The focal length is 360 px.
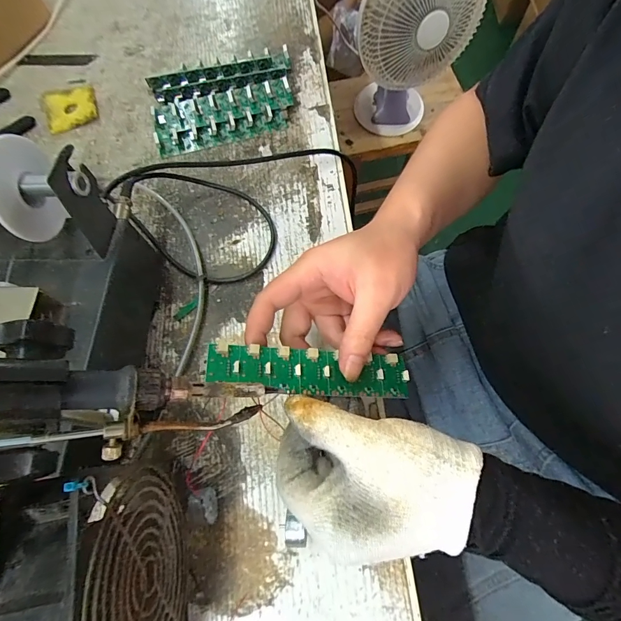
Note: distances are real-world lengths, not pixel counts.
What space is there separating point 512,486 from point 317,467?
106 millimetres

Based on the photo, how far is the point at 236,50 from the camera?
0.422 metres

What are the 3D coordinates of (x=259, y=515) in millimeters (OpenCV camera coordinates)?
(-37, 149, 260)

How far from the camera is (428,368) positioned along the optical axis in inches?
16.30

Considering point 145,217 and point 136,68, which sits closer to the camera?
point 145,217

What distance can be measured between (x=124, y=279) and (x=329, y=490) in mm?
259

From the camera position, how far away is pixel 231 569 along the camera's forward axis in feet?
0.815

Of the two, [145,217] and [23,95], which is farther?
[23,95]

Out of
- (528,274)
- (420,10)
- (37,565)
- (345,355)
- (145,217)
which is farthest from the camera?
(420,10)

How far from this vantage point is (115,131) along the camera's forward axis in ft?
1.291

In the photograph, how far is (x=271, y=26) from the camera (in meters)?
0.432

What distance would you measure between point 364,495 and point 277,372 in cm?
8.9

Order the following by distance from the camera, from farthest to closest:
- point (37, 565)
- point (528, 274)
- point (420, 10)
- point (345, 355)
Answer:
point (420, 10), point (528, 274), point (345, 355), point (37, 565)

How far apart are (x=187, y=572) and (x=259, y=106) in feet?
1.371

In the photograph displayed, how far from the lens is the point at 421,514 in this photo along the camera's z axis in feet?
0.571

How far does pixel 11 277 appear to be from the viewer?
10.30 inches

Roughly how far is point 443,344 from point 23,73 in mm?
594

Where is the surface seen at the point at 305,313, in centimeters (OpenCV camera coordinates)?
(-0.3, 0.2, 26.0)

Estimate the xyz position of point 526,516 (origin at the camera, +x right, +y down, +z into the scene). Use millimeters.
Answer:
(108, 103, 179)

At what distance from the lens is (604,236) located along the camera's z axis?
0.245 metres

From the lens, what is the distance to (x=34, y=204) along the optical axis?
0.786ft

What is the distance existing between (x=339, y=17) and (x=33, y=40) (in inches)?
32.60

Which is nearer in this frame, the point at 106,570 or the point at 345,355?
the point at 106,570
